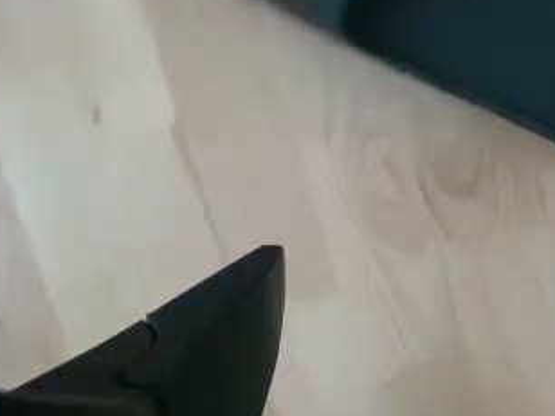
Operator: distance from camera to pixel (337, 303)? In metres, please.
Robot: 0.258 metres.
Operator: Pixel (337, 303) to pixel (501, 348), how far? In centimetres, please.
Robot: Straight line: 7.3 centimetres.
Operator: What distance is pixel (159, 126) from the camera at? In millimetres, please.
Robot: It's roughly 271 millimetres from the lens.
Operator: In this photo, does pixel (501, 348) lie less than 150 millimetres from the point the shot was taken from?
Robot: Nope.
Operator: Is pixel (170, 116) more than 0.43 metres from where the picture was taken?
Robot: Nope.
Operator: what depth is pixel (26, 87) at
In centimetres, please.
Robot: Looks like 28.9 centimetres.
